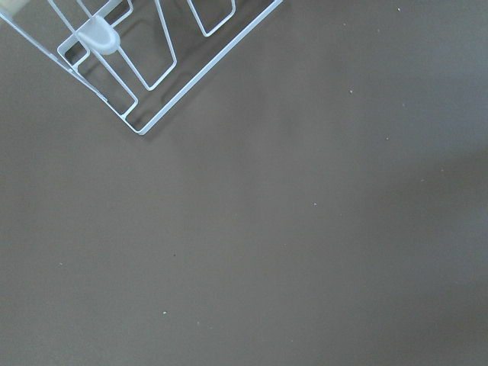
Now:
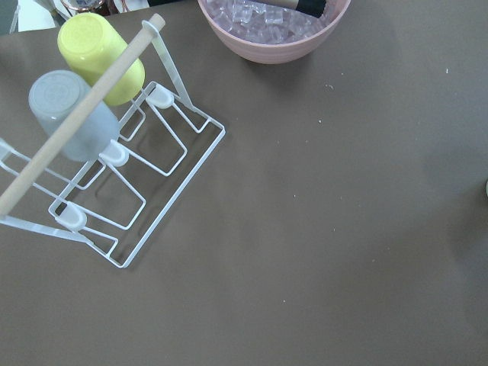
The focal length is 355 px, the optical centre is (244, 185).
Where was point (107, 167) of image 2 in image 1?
[134, 11]
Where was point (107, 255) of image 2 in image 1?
[122, 116]
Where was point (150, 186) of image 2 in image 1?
[183, 46]
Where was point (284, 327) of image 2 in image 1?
[309, 231]
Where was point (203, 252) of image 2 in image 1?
[234, 134]
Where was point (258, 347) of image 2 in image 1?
[277, 246]
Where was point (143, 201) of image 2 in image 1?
[174, 61]
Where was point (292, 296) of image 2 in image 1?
[325, 201]
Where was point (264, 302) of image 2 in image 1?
[292, 201]
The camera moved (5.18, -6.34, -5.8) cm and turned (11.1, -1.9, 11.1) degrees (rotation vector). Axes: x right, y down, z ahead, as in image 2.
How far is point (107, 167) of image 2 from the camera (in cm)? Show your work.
Same point in image 1: (134, 11)
Lens distortion: small
With the camera's turn undone = (134, 11) rotated by (-11.1, 1.9, -11.1) degrees = (131, 112)
Disparity in y = 112 - 167 = -55 px
Pixels from centre = 112 - 185 = -73 px
Depth = (focal length * move down - pixels from centre * move ahead) / disparity = (355 * (-6.34) - (-73) * (-5.8)) / (-55) = (-2250.7 - 423.4) / (-55) = -2674.1 / (-55) = 48.6 cm
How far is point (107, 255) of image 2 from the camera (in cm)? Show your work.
Same point in image 1: (122, 116)
Lens distortion: small
With the camera's turn undone = (122, 116) rotated by (-11.1, 1.9, -11.1) degrees = (132, 209)
Disparity in y = 209 - 255 = -46 px
Pixels from centre = 209 - 185 = 24 px
Depth = (focal length * move down - pixels from centre * move ahead) / disparity = (355 * (-6.34) - 24 * (-5.8)) / (-46) = (-2250.7 - (-139.2)) / (-46) = -2111.5 / (-46) = 45.9 cm
